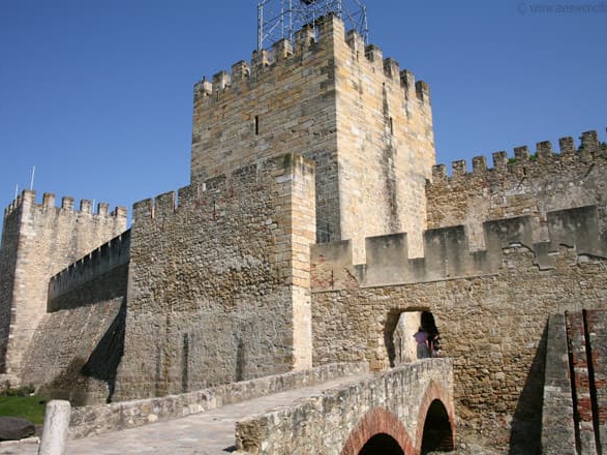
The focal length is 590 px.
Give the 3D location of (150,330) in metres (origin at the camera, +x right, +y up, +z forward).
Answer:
(-3.88, -2.61, 14.86)

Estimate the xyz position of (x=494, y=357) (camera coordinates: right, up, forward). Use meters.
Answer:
(3.39, -2.30, 10.42)

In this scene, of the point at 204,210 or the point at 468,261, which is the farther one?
the point at 204,210

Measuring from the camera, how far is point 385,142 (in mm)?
15560

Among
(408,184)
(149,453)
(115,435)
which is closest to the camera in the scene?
(149,453)

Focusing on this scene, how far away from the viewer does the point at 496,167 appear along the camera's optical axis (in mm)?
17124

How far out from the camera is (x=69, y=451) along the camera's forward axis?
5.02 metres

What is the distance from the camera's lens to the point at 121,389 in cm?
1523

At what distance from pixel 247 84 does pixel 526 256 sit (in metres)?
9.38

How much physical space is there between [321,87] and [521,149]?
6369mm

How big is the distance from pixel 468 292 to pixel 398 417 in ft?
12.3

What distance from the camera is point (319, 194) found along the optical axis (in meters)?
13.8

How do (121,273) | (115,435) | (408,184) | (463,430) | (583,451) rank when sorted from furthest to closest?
(121,273)
(408,184)
(463,430)
(583,451)
(115,435)

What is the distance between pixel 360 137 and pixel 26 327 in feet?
68.6

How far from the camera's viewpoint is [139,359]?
588 inches

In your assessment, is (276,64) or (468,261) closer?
(468,261)

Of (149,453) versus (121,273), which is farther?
(121,273)

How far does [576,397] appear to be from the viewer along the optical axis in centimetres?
853

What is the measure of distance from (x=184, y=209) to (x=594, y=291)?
930 cm

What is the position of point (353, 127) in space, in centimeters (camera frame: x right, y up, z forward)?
(122, 245, 1439)

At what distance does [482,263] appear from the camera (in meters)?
10.8

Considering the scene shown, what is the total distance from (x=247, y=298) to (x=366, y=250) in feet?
9.04

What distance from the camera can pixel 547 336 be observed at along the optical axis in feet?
32.2
